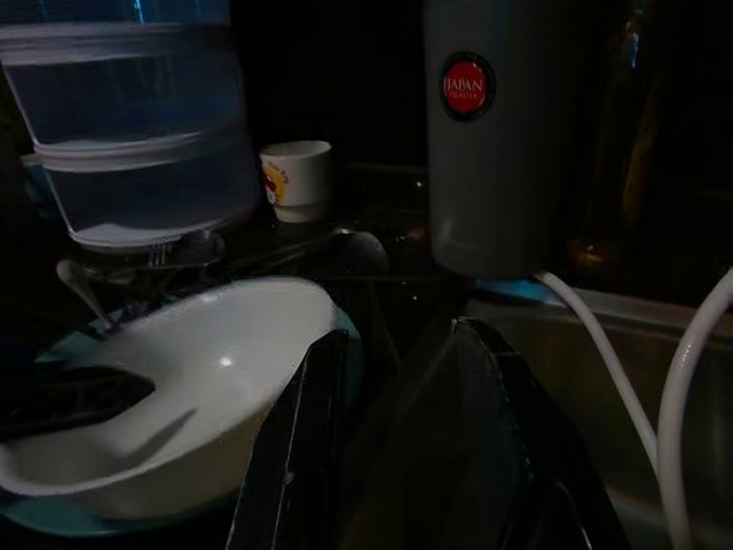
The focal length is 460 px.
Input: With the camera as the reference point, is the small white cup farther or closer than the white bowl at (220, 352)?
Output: Farther
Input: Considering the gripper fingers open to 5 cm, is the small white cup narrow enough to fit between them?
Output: No
